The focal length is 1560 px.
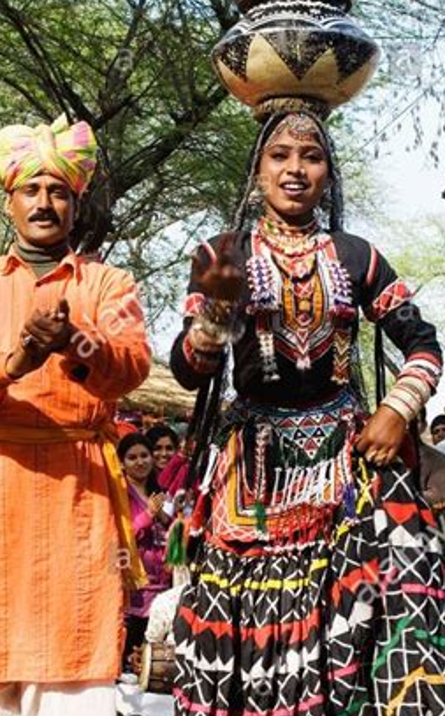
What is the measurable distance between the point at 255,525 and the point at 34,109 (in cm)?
1338

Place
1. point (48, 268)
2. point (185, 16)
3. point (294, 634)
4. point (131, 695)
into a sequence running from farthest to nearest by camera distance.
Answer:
1. point (185, 16)
2. point (131, 695)
3. point (48, 268)
4. point (294, 634)

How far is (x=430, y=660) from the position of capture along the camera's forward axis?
3.82 metres

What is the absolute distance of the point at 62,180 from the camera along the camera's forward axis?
4.56m

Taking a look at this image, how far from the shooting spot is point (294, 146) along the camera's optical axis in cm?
409

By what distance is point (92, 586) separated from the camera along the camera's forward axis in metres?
4.47

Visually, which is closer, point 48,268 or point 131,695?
point 48,268

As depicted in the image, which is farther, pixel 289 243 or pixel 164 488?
pixel 164 488

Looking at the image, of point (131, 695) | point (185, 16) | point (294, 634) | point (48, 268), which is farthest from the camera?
point (185, 16)

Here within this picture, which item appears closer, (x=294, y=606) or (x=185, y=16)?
(x=294, y=606)

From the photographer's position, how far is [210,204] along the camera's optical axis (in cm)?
1741

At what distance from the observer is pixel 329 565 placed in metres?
3.93

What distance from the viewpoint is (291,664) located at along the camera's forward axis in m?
3.87

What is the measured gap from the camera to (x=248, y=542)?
3.97 m

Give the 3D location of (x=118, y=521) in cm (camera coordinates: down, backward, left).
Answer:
(48, -458, 31)

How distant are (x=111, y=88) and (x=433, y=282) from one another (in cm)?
2050

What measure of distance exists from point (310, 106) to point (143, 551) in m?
5.12

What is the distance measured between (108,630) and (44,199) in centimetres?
126

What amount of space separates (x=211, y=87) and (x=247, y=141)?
3.05ft

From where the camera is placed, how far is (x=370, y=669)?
3.88 metres

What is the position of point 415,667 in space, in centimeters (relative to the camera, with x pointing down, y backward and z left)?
(76, -382, -47)

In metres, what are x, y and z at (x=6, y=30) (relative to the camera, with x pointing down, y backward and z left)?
(-3.22, -15.35, 2.13)

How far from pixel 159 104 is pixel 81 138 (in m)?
12.1
